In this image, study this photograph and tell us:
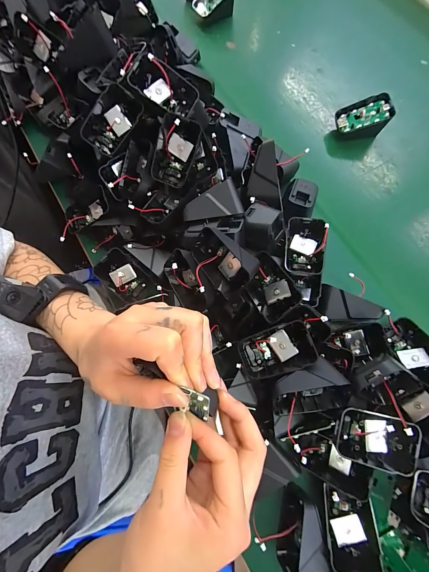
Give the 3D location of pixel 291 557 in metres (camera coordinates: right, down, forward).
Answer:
(0.075, 0.264, 0.248)

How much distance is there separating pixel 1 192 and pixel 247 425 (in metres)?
0.584

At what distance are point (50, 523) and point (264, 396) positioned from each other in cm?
21.9

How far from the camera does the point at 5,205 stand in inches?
19.42

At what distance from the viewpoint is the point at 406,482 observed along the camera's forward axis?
0.248 metres

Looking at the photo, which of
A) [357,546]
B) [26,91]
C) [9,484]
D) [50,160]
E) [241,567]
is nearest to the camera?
[9,484]

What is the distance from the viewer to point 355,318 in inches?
11.05

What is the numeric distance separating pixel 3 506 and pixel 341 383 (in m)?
0.267

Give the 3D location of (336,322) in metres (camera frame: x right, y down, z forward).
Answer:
(0.136, 0.040, 0.286)

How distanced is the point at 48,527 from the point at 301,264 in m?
0.335

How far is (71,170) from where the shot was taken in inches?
14.15

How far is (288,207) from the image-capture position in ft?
1.029

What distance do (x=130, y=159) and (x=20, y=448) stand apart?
31.3 centimetres

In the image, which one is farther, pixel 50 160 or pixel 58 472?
pixel 50 160

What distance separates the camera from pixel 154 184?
1.027ft

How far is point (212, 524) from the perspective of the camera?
0.159 meters

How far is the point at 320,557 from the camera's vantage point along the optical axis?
23.3cm

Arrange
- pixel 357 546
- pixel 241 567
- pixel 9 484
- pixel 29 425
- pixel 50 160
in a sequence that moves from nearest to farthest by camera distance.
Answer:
pixel 9 484 → pixel 29 425 → pixel 357 546 → pixel 50 160 → pixel 241 567

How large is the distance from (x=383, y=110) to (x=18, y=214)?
0.641 m

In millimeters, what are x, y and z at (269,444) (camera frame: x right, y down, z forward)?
(56, 159, 259)

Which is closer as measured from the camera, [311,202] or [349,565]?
[349,565]

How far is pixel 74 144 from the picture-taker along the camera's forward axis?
0.358 metres
